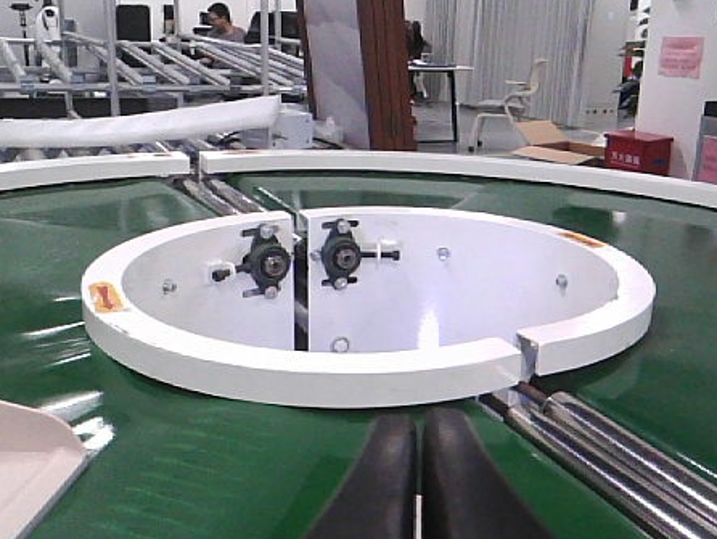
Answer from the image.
Where along the depth axis is pixel (553,221), counting from the camera? In centimetres, please. approximately 134.2 centimetres
Quick one: depth of pixel (682,272)? In centimetres, please. approximately 106.0 centimetres
Depth to pixel (89,456), please. In centimetres, please. approximately 59.3 centimetres
please estimate depth for pixel (222,309)
In centimetres, please. approximately 108.4 centimetres
From the camera, how far is pixel (258,193)? In centimetres, please. approximately 149.2 centimetres
Tell me the distance between the camera and pixel (537,304). In centimetres, please. approximately 109.7 centimetres
